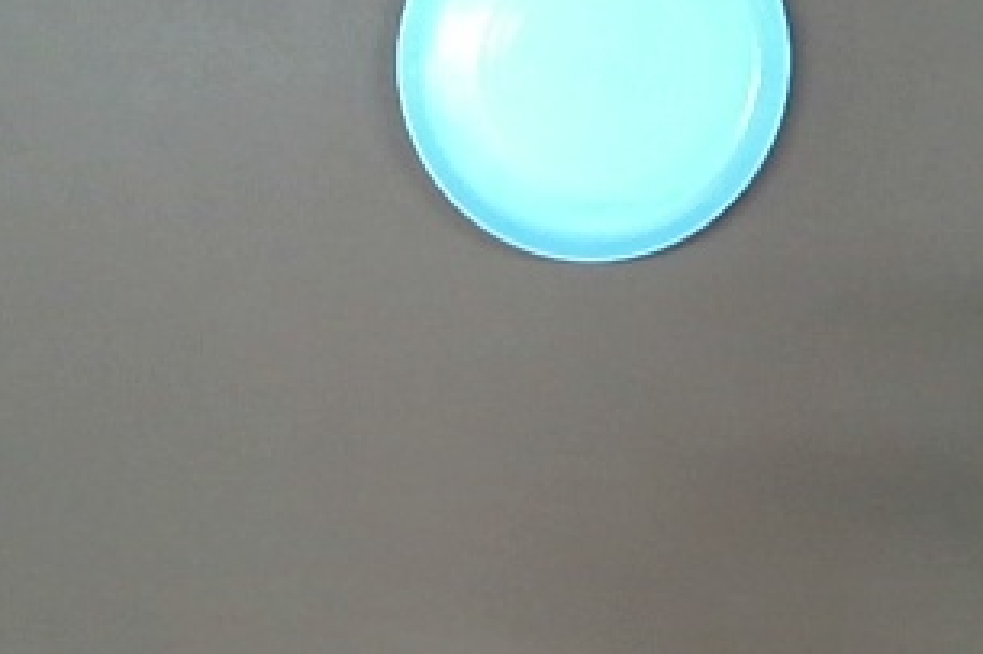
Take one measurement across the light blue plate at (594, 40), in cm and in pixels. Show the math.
Actual size ≈ 18.5 cm
Edges: (398, 61), (788, 61)
Size in the image = 788 − 398 = 390 px
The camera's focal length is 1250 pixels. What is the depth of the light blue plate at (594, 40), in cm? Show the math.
Distance = focal length × actual size / size in the image = 1250 × 18.5 / 390 = 59.3 cm
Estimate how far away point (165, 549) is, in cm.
66.2
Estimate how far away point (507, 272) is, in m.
0.625
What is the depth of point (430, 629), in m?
0.661
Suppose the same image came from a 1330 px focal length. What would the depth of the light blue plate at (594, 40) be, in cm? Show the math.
Distance = focal length × actual size / size in the image = 1330 × 18.5 / 390 = 63.1 cm
